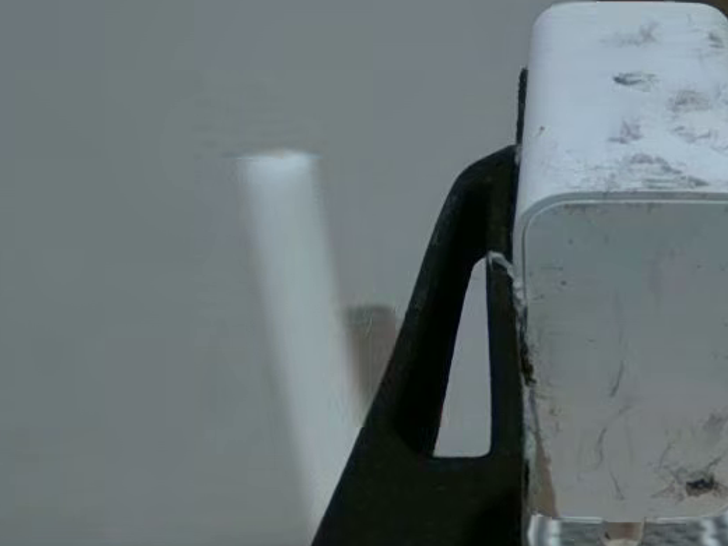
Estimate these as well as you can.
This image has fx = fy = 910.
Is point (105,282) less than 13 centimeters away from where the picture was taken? no
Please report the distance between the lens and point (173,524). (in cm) 29.7 centimeters
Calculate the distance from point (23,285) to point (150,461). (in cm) 6.4 centimeters
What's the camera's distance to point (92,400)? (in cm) 27.3 centimeters
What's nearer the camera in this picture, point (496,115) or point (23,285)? point (496,115)
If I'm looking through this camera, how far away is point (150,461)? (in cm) 28.3 centimeters
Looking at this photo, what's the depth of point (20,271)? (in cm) 25.3 centimeters
